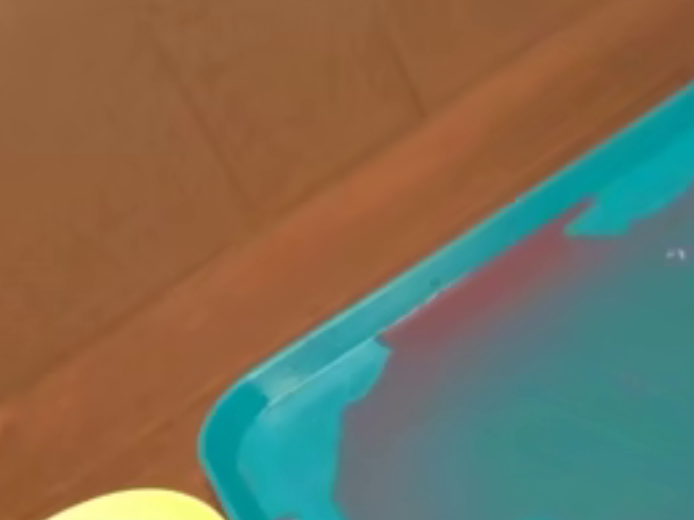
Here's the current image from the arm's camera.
**Question:** does the spot at pixel (52, 294) sit further than 0.3 meters away from the lens
True or false?
**Answer:** true

**Question:** Is it the case that the spot at pixel (556, 468) lies farther from the camera than the spot at pixel (28, 193)? True or false?
**Answer:** false

**Question:** Estimate the camera's range to the spot at pixel (649, 302). Tell me briefly.
**Answer:** The depth of the spot at pixel (649, 302) is 0.381 meters.

**Question:** Which is further off, the spot at pixel (599, 382) or the spot at pixel (433, 249)? Use a full sentence.
**Answer:** Of the spot at pixel (599, 382) and the spot at pixel (433, 249), the one sitting further away is the spot at pixel (433, 249).

**Question:** Find the distance between the spot at pixel (62, 276) and the camera. Use a full sentence.
**Answer:** From the lens, the spot at pixel (62, 276) is about 0.597 meters away.

**Question:** Can you estimate how far the spot at pixel (52, 294) is from the spot at pixel (433, 249)? Use a full sentence.
**Answer:** Measured point to point, the spot at pixel (433, 249) and the spot at pixel (52, 294) are 0.276 meters apart.

**Question:** Please give distance of the spot at pixel (62, 276) from the spot at pixel (599, 382). Use a full sentence.
**Answer:** Measured point to point, the spot at pixel (62, 276) and the spot at pixel (599, 382) are 0.387 meters apart.

